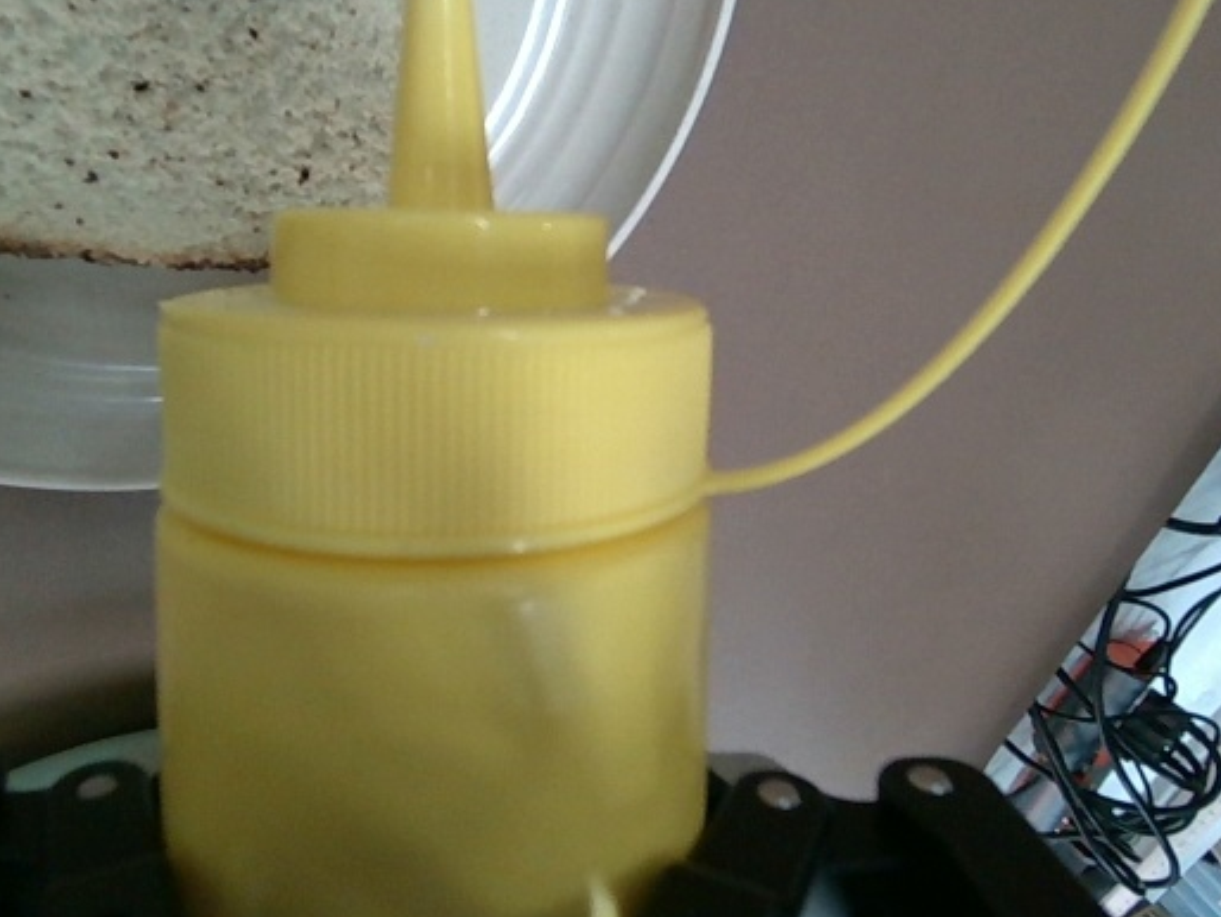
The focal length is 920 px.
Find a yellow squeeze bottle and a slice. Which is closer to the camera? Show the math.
Yellow squeeze bottle: at (435, 519), depth: about 7.1 cm
Slice: at (86, 22), depth: about 14.4 cm
Compare the depths: 7.1 < 14.4
Closer: yellow squeeze bottle
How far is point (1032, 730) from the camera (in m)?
0.576
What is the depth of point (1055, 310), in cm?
32.9
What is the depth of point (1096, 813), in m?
0.586
